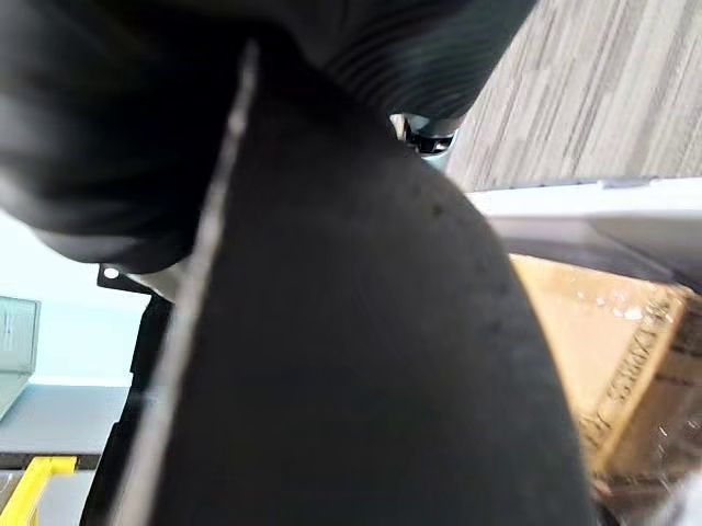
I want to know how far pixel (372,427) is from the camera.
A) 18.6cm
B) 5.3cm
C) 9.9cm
B

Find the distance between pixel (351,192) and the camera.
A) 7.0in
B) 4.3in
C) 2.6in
C

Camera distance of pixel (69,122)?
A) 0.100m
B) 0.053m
B

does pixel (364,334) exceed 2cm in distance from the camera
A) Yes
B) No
A

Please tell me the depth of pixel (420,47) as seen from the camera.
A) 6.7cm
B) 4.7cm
A

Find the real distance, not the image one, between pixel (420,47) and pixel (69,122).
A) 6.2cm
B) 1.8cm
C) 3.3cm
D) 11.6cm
A

